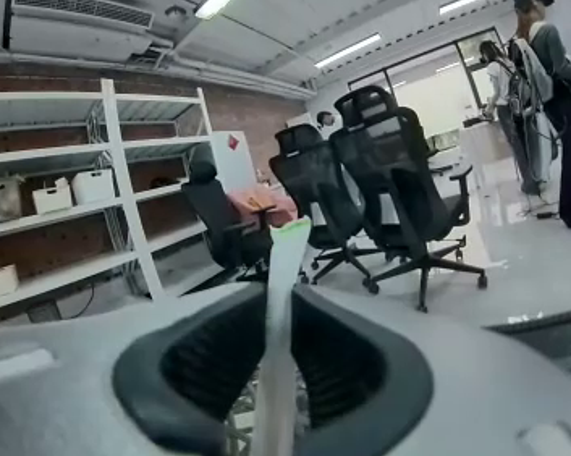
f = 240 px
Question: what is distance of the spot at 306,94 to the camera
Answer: I'd estimate 468cm.

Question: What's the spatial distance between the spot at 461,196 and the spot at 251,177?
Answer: Approximately 225cm.

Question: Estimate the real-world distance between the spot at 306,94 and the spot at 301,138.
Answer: That's roughly 399cm.

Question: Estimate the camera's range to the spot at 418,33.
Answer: I'd estimate 331cm.

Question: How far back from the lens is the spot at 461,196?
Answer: The spot at 461,196 sits about 110cm away.

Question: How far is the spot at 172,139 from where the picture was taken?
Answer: The spot at 172,139 sits about 201cm away.

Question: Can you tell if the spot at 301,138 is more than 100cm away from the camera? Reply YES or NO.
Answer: YES

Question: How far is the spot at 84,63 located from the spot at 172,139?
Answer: I get 132cm.

